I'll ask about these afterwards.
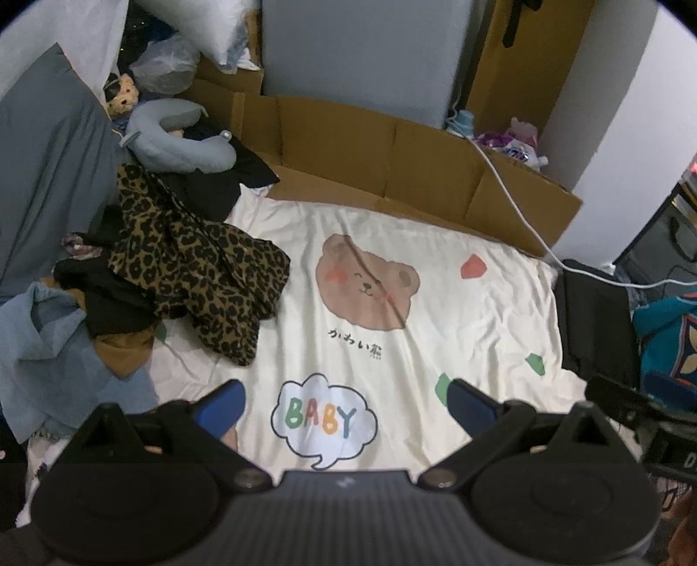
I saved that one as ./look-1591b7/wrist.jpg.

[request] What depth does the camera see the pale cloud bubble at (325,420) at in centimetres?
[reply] 46.3 centimeters.
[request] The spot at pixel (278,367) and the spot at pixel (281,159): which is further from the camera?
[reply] The spot at pixel (281,159).
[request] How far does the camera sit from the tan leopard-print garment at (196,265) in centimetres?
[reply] 43.5 centimeters.
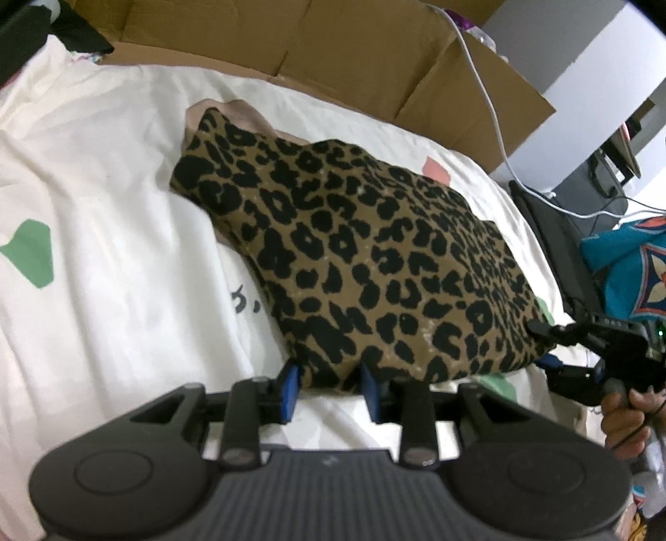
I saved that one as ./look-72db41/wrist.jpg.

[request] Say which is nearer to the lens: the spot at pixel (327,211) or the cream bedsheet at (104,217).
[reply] The cream bedsheet at (104,217).
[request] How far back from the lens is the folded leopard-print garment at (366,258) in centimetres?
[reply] 20.8 centimeters.
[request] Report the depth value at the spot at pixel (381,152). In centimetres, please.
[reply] 36.4 centimeters.
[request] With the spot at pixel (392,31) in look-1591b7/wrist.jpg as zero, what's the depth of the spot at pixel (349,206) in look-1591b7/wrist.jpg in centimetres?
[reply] 27.9 centimeters.
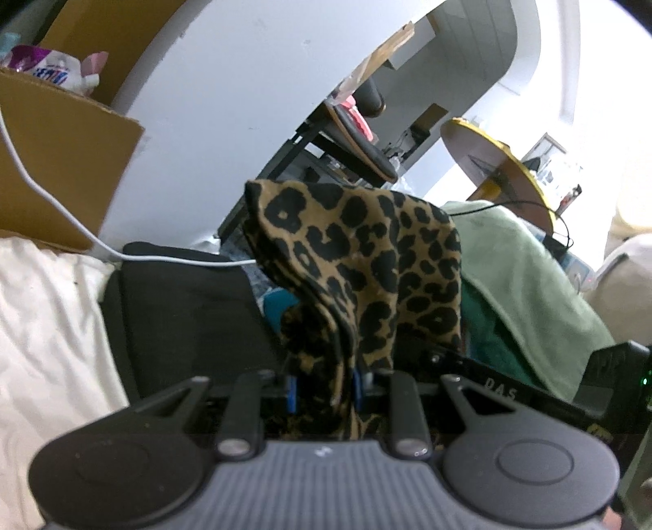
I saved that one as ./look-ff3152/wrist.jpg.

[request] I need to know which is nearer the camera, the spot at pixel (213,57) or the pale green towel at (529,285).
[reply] The spot at pixel (213,57).
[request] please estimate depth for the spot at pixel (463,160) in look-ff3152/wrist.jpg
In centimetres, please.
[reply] 99.3 centimeters.
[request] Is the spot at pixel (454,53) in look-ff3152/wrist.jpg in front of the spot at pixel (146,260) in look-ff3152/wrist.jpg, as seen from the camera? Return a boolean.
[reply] False
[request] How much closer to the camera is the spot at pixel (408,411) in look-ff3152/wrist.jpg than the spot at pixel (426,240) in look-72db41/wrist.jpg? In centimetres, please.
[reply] 15.4 centimeters.
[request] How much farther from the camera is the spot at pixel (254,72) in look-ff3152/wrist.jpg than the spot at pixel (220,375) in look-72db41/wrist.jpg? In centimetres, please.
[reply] 16.9 centimeters.
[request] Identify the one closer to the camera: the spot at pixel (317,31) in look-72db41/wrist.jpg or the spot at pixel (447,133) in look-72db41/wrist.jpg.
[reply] The spot at pixel (317,31) in look-72db41/wrist.jpg.
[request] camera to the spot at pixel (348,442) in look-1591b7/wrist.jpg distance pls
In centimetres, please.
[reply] 45.3 centimeters.
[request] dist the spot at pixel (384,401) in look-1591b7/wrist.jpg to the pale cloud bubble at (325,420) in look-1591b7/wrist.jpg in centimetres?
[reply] 9.9 centimeters.
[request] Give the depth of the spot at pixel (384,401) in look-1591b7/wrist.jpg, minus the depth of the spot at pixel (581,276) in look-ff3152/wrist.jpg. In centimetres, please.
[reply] 16.6 centimeters.
